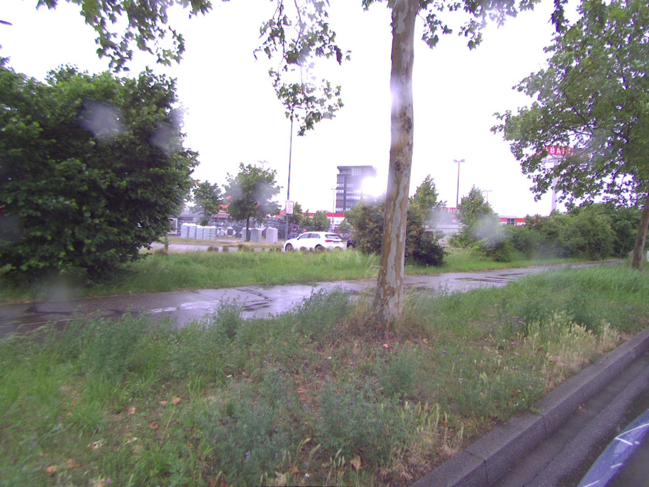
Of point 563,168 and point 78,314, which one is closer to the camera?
point 78,314

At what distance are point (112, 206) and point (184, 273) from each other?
8.24 ft

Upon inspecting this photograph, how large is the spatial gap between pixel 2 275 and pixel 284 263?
27.6 ft

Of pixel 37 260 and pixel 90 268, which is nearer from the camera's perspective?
pixel 37 260

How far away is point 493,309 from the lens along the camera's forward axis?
24.5 ft

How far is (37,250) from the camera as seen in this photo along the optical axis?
7792mm

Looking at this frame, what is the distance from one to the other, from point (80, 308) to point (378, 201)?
45.8 feet

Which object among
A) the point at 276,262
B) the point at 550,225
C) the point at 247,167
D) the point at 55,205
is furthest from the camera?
the point at 247,167

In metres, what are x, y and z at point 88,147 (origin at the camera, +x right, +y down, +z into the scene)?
(-5.08, -2.00, 8.41)

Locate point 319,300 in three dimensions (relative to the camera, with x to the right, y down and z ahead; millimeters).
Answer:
(-90, 978, 7126)

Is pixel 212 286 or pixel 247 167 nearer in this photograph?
pixel 212 286

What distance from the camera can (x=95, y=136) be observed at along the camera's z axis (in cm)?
797

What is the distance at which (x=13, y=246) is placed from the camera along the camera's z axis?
7.78 meters

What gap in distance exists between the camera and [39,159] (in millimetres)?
8714

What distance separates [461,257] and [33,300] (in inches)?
735

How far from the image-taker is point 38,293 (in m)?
7.57

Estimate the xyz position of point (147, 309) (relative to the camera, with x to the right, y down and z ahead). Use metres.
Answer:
(-3.21, 1.14, 7.12)

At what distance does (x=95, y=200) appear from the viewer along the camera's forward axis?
27.1 ft

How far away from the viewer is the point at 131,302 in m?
7.52

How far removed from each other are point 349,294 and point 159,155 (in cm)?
548

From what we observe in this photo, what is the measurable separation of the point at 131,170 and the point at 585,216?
3498cm

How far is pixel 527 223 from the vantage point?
29618mm

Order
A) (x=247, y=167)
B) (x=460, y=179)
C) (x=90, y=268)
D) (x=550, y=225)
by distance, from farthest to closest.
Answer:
(x=460, y=179) → (x=247, y=167) → (x=550, y=225) → (x=90, y=268)
